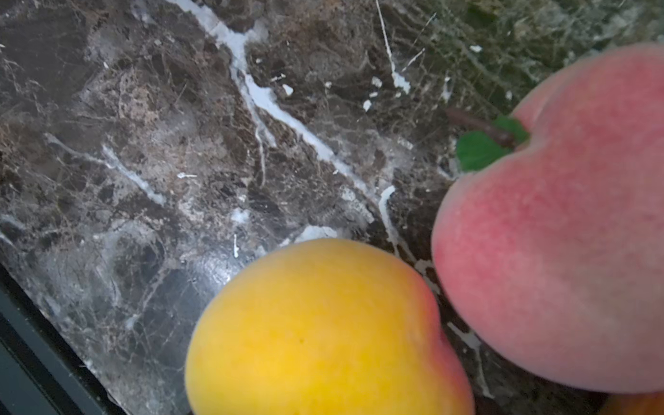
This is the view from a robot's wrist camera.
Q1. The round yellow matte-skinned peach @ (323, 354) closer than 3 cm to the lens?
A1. no

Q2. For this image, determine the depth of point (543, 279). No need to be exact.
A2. 6 cm

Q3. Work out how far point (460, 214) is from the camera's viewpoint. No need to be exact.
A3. 8 cm

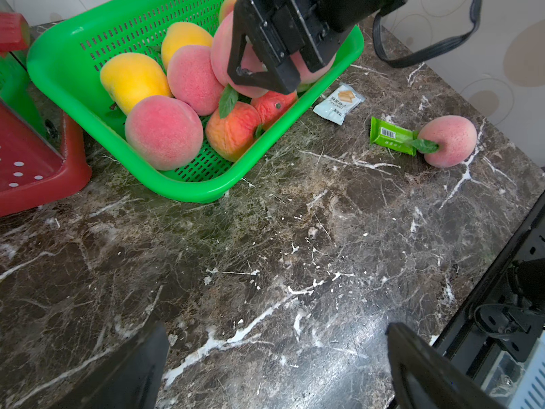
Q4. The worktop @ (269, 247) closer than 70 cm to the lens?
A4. yes

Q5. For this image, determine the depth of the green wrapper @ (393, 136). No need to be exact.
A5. 38 cm

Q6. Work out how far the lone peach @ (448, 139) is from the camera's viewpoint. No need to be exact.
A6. 34 cm

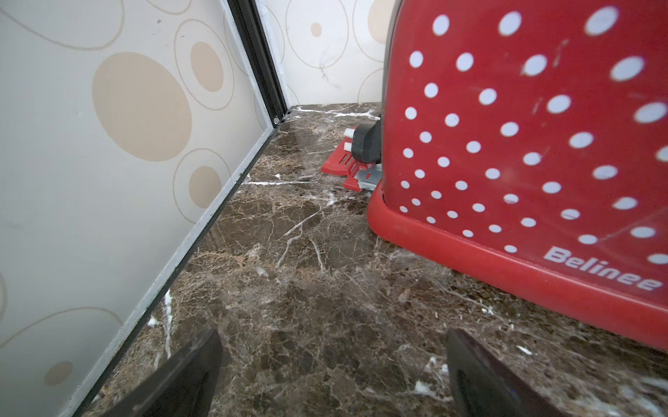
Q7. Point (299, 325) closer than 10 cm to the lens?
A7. no

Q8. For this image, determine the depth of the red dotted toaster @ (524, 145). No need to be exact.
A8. 10 cm

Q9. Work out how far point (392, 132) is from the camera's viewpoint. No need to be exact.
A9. 14 cm

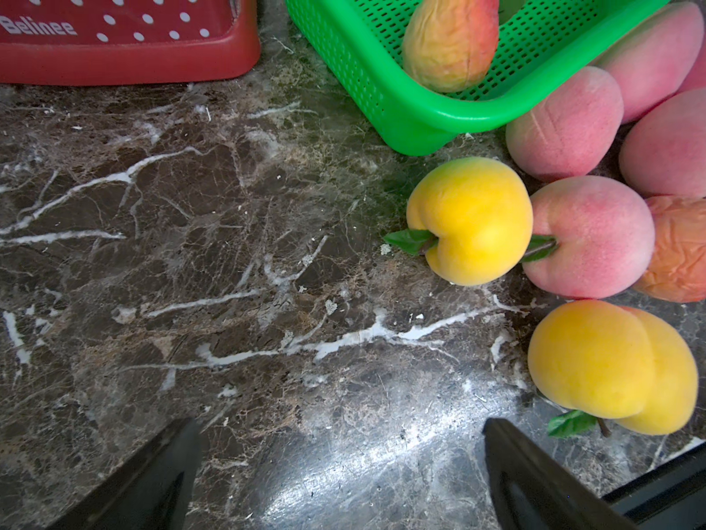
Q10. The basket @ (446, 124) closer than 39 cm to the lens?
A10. yes

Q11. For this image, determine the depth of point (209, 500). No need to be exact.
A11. 20 cm

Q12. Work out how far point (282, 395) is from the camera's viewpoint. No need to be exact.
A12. 21 cm

